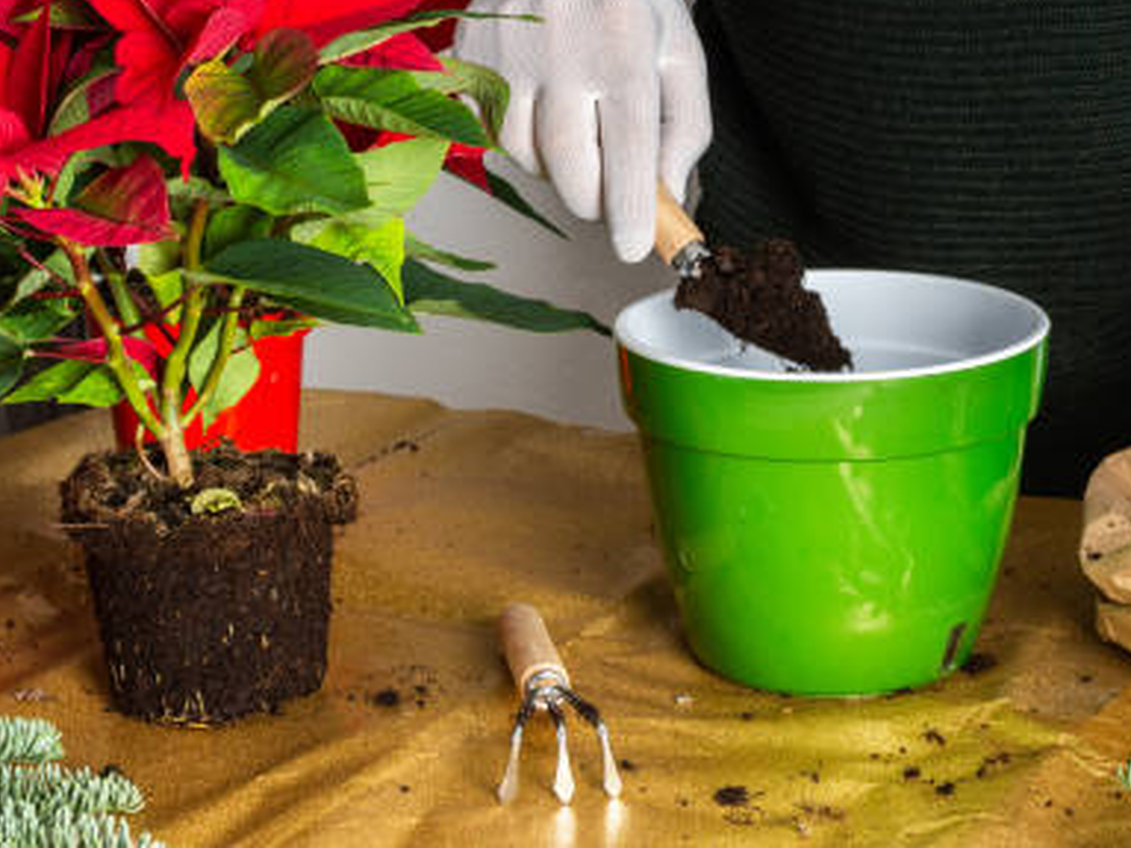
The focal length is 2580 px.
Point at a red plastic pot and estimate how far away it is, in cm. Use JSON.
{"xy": [251, 410], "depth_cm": 130.2}
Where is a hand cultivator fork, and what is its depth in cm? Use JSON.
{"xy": [549, 699], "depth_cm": 105.4}
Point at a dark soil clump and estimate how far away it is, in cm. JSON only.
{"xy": [210, 578], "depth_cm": 107.9}
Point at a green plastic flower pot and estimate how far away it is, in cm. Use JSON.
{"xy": [837, 478], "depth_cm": 108.2}
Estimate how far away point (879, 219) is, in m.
1.528
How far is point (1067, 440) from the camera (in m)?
1.570
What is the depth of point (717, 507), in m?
1.108
